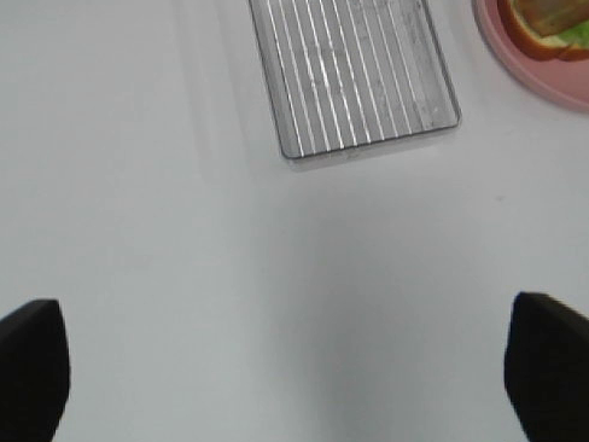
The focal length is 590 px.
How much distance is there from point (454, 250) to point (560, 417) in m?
0.358

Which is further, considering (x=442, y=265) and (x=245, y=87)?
(x=245, y=87)

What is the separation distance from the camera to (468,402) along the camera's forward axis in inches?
17.05

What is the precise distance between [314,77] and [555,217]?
0.217 metres

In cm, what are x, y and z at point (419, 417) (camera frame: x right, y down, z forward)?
(8.7, 13.7, 43.2)

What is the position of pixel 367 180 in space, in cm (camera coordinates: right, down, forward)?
(5.7, -3.2, 46.7)

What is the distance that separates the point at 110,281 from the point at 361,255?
0.628 ft

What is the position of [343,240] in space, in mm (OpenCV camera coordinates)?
(37, 15, 458)

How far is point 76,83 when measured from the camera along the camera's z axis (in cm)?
48.7

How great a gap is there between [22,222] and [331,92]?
0.265m

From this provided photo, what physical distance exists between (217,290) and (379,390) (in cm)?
13.7

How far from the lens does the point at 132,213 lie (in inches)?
18.30

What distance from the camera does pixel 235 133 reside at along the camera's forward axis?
47.6 cm

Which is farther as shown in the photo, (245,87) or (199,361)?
(245,87)

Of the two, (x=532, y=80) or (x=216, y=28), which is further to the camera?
(x=216, y=28)

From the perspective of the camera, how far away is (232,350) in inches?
17.44

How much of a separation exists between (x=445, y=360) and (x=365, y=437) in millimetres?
79

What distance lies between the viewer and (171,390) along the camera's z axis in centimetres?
43.8

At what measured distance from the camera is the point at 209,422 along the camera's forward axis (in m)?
0.434

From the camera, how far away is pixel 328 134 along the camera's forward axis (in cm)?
47.6

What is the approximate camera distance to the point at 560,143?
0.470 m
